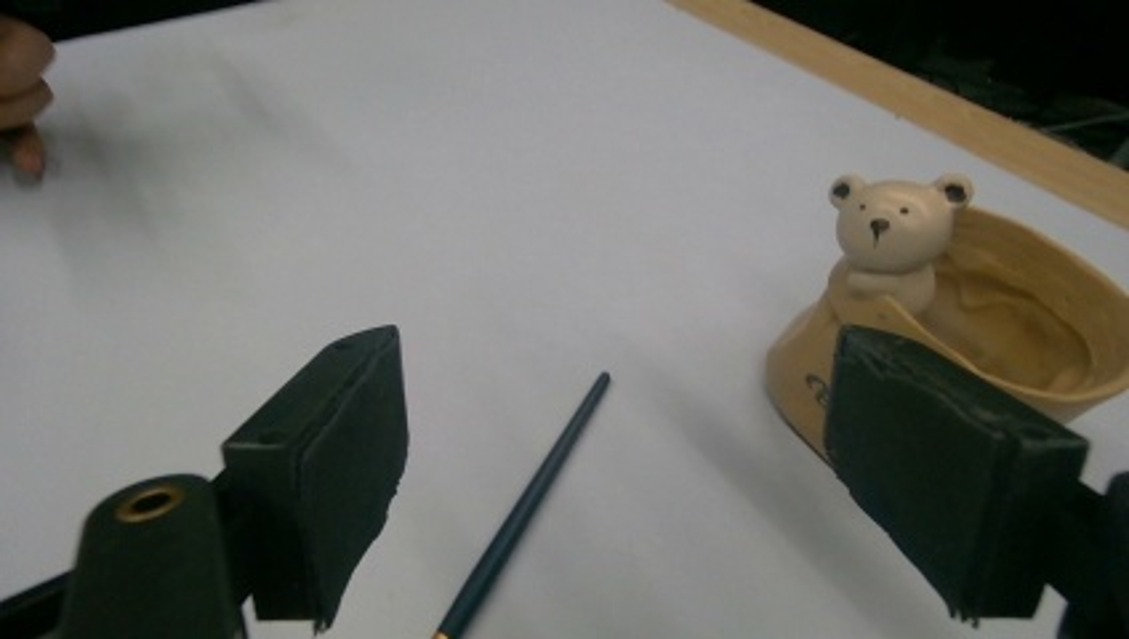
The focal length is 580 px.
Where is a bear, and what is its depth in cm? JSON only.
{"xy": [898, 214], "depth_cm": 14.8}
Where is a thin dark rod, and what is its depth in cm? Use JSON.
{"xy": [488, 568], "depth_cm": 18.4}
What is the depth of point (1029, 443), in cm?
6.0
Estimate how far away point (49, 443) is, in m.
0.21
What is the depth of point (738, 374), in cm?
23.7
